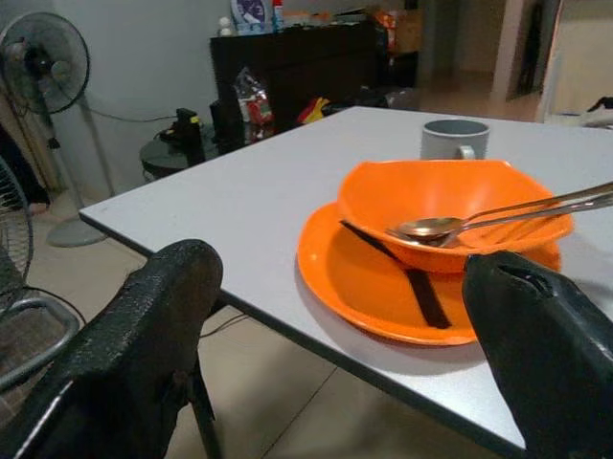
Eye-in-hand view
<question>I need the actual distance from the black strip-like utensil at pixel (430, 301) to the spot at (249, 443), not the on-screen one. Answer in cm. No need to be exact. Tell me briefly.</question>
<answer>roughly 79 centimetres</answer>
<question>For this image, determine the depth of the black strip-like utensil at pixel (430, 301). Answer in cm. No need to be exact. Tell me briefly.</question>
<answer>I'd say 31 centimetres.</answer>
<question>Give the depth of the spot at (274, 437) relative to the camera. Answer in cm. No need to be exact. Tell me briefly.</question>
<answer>Somewhere near 92 centimetres.</answer>
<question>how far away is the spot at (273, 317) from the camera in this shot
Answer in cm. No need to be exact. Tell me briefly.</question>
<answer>I'd estimate 31 centimetres.</answer>
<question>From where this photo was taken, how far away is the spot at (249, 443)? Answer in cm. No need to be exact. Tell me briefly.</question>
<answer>Estimated at 91 centimetres.</answer>
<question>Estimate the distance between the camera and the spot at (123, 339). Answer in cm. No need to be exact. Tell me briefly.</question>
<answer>Around 6 centimetres.</answer>
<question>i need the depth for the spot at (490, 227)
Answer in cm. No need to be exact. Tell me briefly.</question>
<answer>About 36 centimetres.</answer>
